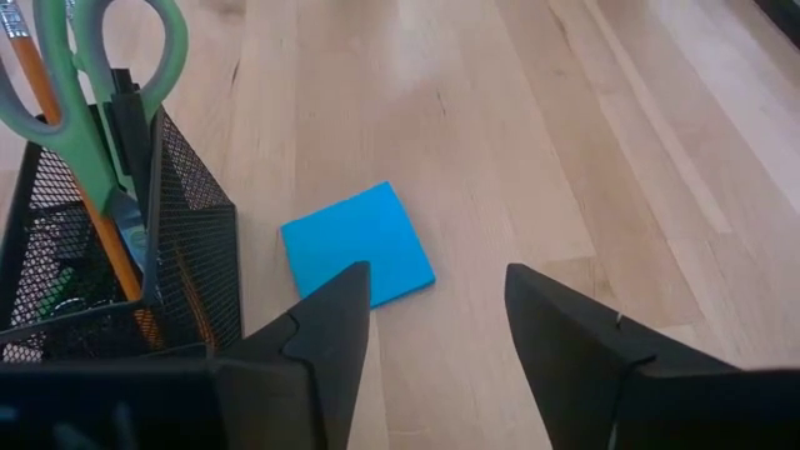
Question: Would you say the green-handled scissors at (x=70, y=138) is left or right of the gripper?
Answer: left

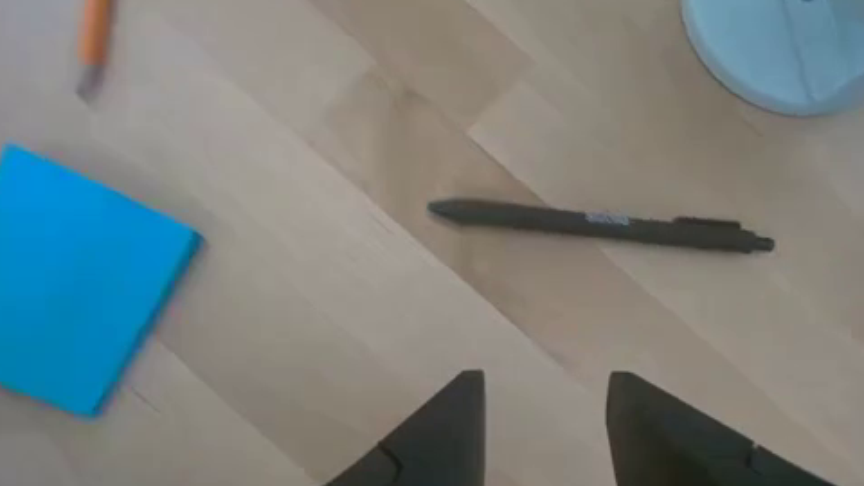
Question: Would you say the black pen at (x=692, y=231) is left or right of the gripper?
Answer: right

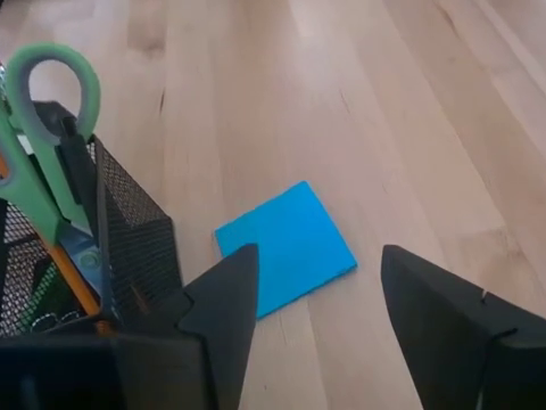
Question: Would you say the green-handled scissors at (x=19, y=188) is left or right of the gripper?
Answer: left

